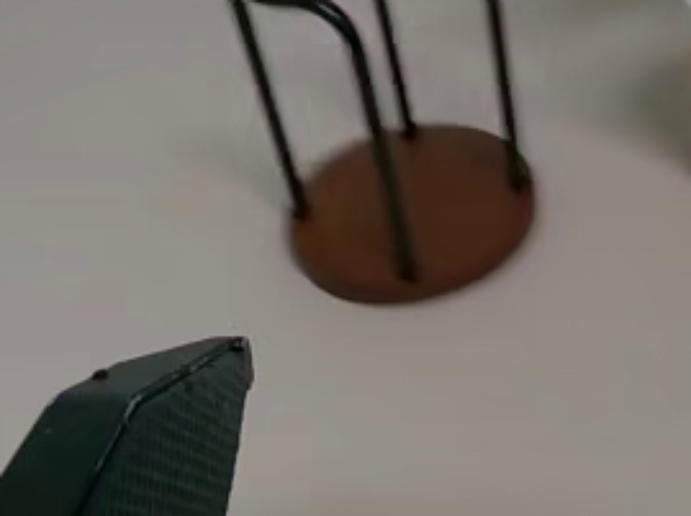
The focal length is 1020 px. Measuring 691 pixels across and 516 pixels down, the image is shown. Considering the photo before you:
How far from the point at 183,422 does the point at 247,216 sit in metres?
0.362

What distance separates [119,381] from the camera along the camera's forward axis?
0.084 m

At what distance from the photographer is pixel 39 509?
0.224ft

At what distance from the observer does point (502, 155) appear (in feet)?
1.409

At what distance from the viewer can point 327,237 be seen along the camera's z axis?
0.417 metres

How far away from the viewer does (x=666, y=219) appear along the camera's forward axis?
0.386 metres

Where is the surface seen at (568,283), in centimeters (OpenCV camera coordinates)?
(8.5, 1.0, 37.4)

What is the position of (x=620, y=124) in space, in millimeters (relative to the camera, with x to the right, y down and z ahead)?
(120, -59, 432)

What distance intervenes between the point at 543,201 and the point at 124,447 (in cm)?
35.1

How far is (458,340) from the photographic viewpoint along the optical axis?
0.368 m

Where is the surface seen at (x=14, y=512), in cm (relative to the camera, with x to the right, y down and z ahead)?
(-2.1, 1.7, 6.8)

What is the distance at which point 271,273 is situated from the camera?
417 mm

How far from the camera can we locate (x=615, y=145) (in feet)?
1.389

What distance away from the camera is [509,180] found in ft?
1.354
